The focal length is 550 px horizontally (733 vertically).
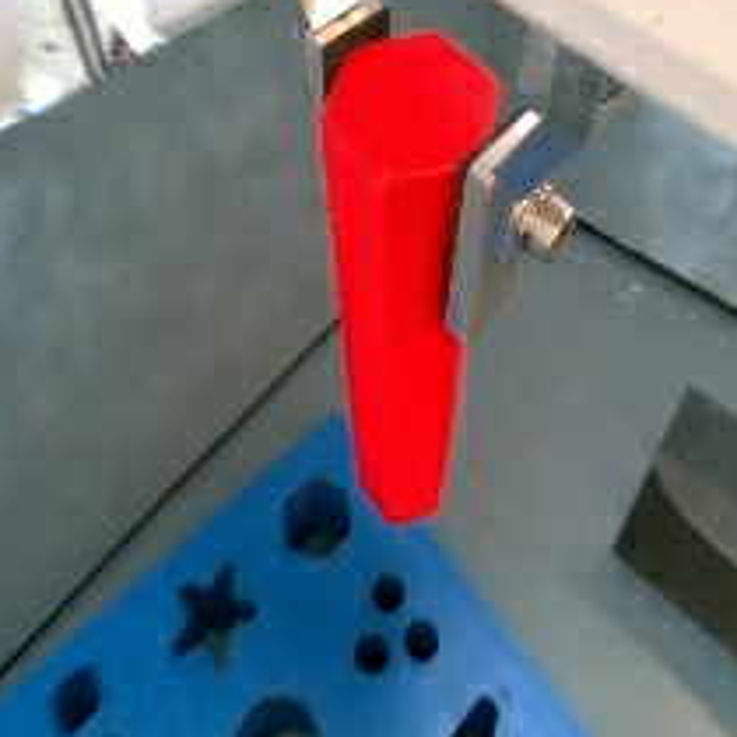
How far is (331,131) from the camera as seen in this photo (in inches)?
4.89

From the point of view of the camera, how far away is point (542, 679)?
27.9cm

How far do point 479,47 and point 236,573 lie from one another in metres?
0.47

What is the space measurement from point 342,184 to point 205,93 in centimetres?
33.0

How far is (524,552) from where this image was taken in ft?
1.21

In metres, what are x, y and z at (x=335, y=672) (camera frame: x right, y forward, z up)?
(-0.017, 0.283, -0.116)

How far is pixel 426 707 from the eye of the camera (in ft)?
0.90

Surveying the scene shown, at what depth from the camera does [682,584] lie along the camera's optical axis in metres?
0.34

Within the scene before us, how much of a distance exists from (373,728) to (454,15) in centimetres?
50.3

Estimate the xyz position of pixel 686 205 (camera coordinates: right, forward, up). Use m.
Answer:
(0.287, 0.488, 0.111)

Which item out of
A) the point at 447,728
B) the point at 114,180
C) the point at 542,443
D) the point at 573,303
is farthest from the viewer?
the point at 573,303

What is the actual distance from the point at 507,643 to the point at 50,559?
0.28 meters

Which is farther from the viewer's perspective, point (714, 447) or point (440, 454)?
point (714, 447)

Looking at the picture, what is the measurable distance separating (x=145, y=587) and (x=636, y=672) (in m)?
0.29

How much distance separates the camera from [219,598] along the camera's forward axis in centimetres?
32.2

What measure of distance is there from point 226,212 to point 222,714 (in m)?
0.27

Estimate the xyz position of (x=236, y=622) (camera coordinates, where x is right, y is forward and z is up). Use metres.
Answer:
(-0.075, 0.316, -0.109)

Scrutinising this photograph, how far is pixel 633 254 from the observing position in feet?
1.69

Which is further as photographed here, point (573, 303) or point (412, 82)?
point (573, 303)

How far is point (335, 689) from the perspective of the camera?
278 mm

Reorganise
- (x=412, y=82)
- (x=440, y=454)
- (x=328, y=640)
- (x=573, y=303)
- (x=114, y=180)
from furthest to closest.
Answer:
(x=573, y=303) → (x=114, y=180) → (x=328, y=640) → (x=440, y=454) → (x=412, y=82)

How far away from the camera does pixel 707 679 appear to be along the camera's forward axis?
325 mm
